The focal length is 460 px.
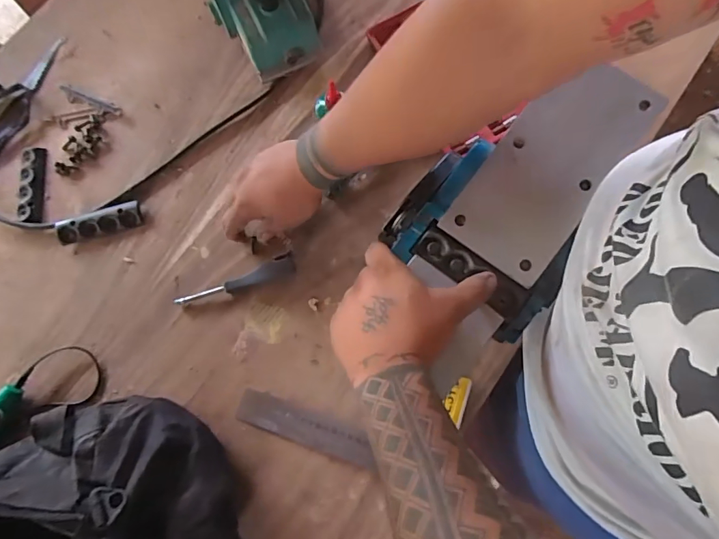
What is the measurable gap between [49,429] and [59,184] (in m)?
0.315

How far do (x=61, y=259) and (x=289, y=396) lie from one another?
345 mm

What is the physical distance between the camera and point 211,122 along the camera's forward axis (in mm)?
624

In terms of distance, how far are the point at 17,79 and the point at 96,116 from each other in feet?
0.450

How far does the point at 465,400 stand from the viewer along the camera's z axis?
51.5 centimetres

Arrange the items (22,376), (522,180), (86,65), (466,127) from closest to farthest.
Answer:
(466,127), (522,180), (22,376), (86,65)

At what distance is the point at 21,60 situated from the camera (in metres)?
0.650

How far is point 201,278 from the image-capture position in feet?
1.879

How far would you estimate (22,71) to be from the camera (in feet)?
2.124

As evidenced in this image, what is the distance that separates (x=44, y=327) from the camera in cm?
57.1

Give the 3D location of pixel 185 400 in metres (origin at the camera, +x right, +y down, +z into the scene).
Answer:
(-0.206, 0.156, 0.541)

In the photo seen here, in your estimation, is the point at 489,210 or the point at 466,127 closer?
the point at 466,127

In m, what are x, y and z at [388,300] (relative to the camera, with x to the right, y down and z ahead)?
(0.023, 0.025, 0.366)

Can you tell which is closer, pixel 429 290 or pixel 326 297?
pixel 429 290

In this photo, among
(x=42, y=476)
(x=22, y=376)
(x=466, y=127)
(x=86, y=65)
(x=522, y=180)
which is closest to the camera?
(x=466, y=127)

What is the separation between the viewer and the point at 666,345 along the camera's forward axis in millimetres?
232

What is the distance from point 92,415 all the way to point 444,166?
1.512ft

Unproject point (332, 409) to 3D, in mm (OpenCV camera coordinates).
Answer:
(-31, 163, 532)

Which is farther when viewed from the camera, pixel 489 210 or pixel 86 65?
pixel 86 65

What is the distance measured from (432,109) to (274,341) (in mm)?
337

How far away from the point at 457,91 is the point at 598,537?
0.451 metres

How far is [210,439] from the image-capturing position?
0.513m

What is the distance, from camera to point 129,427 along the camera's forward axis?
0.488 metres
